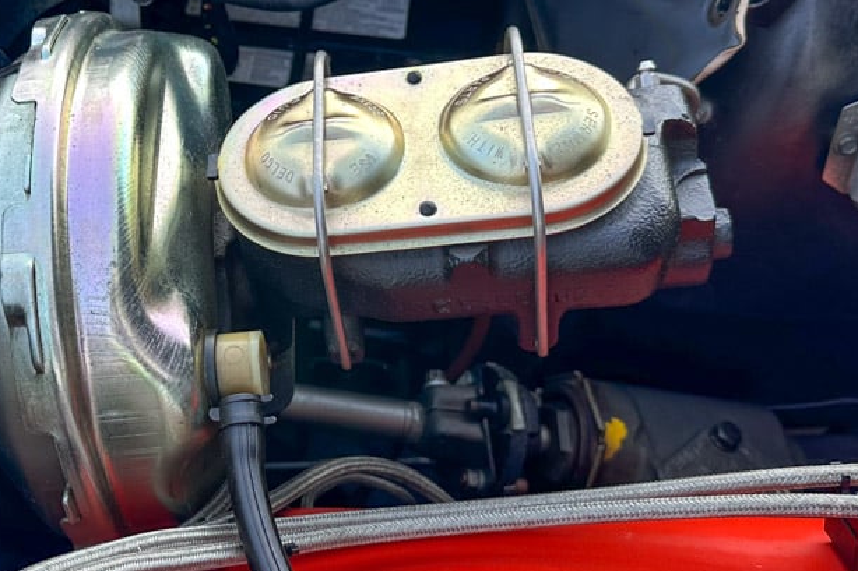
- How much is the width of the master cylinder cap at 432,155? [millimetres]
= 72
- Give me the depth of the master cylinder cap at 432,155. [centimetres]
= 53
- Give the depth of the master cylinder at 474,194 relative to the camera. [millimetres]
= 515
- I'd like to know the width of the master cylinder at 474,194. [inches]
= 4
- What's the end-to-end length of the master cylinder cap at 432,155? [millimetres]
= 172
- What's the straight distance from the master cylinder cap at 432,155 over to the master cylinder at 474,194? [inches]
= 1
